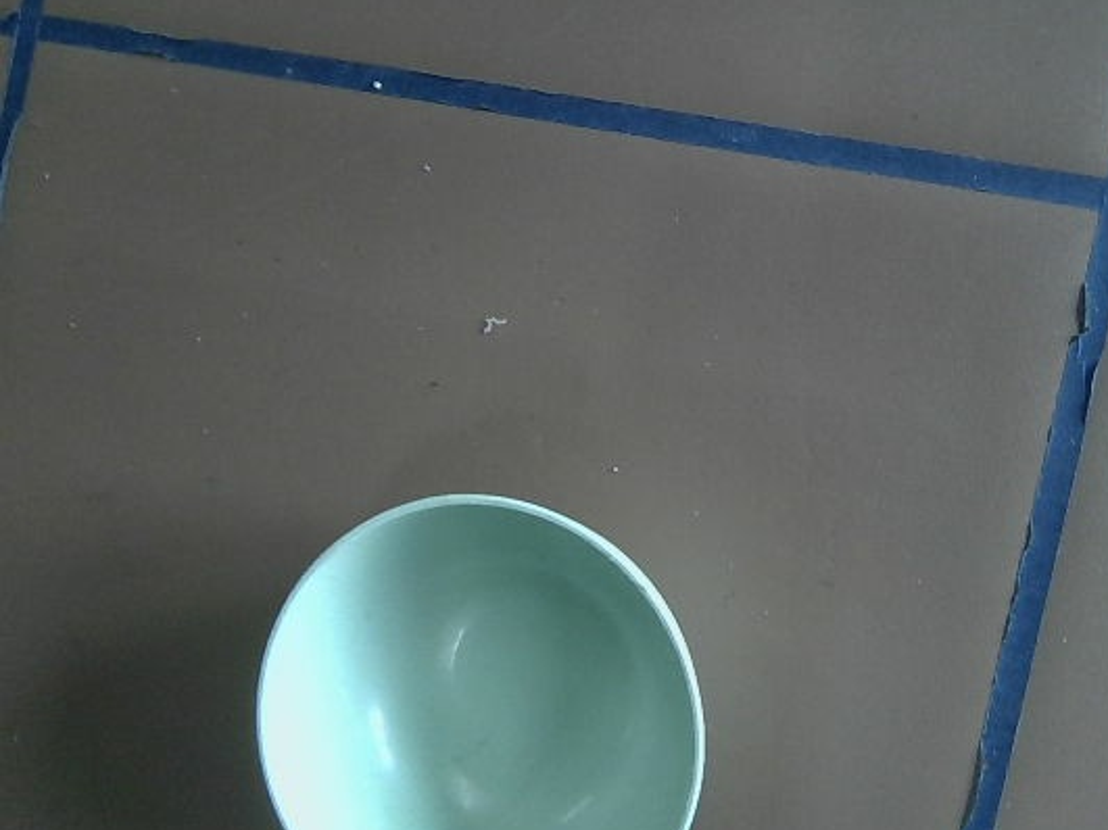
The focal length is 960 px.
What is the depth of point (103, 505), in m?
0.357
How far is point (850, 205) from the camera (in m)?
0.309
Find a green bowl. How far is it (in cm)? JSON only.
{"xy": [485, 722], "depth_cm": 31.8}
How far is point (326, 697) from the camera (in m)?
0.299
